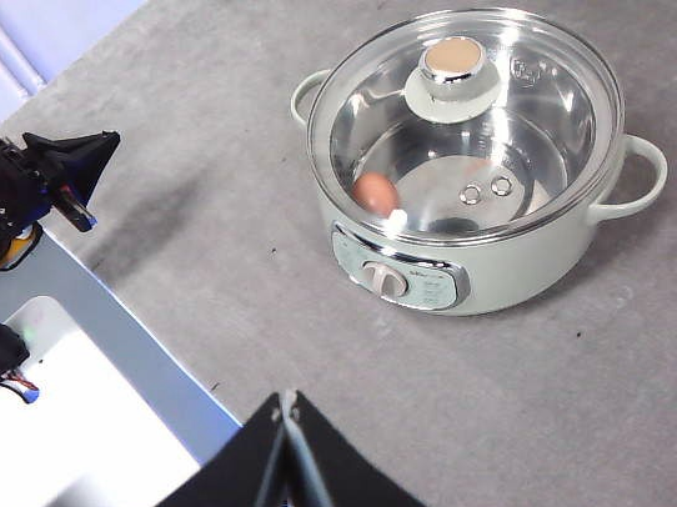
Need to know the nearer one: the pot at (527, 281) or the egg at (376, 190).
The pot.
